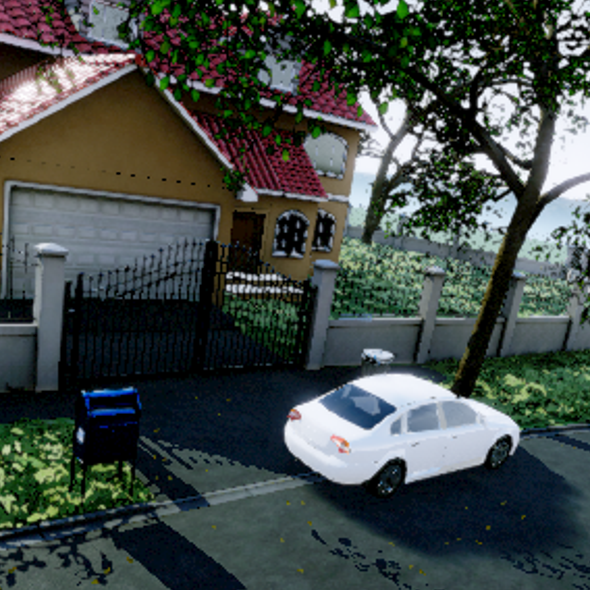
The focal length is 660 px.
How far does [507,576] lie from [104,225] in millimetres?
12154

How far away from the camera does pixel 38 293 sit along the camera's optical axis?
1143 centimetres

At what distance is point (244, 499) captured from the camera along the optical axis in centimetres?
917

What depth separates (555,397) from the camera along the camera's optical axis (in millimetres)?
15790

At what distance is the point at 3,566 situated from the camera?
7079 millimetres

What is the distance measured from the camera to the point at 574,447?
512 inches

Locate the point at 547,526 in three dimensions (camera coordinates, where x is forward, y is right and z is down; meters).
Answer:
(9.47, 3.83, 3.52)

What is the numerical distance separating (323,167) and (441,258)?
1993 cm

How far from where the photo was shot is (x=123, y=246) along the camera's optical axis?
54.9 ft

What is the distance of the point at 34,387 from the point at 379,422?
19.7ft

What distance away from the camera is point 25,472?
886 centimetres

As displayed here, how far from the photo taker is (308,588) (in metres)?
7.27

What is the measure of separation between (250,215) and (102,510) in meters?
15.7

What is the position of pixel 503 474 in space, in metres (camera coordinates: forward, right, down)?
(11.17, 3.69, 3.19)

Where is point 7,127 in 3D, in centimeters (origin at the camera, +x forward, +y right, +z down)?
(1436, -575, -328)

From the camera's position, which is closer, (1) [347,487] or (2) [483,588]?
(2) [483,588]

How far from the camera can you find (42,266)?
11239 millimetres

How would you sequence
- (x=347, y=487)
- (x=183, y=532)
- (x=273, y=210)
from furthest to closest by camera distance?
(x=273, y=210), (x=347, y=487), (x=183, y=532)

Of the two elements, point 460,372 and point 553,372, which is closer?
point 460,372

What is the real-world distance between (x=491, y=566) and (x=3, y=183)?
12.3 metres

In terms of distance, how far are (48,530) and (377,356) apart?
7382 millimetres

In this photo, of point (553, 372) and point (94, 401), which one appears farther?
point (553, 372)

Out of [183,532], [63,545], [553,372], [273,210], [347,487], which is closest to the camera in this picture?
[63,545]
